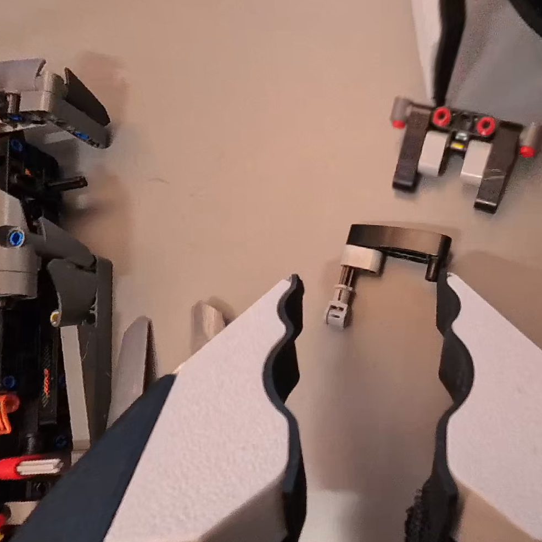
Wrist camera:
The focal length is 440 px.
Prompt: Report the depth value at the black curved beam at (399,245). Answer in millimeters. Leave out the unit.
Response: 157

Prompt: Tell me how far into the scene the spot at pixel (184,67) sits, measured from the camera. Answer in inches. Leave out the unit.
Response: 8.9

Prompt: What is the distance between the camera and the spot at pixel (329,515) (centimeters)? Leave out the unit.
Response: 15.2

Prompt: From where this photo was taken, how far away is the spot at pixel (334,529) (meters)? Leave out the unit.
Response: 0.150

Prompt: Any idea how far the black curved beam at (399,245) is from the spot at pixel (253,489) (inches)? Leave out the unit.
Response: 4.4

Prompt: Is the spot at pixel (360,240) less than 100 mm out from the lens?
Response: No

